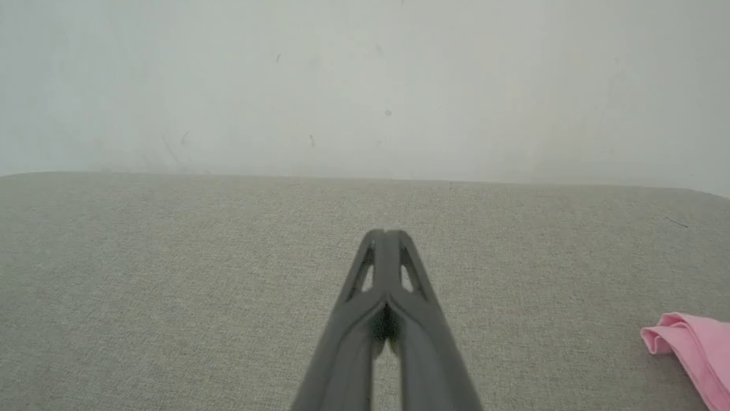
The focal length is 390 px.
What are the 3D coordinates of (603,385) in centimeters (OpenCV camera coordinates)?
(14.7, 11.1, 23.3)

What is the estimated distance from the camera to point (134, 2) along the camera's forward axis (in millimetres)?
548

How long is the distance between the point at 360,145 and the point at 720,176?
1.701 ft

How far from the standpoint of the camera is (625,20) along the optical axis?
42.5cm

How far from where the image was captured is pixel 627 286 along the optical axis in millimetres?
298

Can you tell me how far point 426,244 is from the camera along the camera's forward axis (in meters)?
0.356

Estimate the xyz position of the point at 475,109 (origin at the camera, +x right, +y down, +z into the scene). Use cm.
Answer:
(15.4, -13.3, 53.0)

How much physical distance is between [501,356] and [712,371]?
0.390 ft

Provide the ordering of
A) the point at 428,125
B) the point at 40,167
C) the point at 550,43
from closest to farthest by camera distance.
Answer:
the point at 550,43 → the point at 428,125 → the point at 40,167

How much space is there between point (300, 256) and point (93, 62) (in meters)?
0.533

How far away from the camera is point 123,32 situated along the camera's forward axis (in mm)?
579

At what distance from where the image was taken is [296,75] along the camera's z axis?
0.560 metres

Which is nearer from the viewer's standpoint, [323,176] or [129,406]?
[129,406]

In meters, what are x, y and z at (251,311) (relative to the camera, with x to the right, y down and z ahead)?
(-0.085, 0.080, 0.301)

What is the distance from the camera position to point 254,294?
317mm

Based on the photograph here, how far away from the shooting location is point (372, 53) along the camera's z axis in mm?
517

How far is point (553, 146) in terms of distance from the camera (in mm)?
537

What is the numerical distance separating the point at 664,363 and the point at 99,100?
32.02 inches

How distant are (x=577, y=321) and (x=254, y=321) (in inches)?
9.22

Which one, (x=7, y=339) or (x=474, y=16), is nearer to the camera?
(x=7, y=339)

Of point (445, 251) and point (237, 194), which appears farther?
point (237, 194)

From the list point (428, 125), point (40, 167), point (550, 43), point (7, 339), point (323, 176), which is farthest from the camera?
point (40, 167)

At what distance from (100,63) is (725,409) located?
32.27 inches
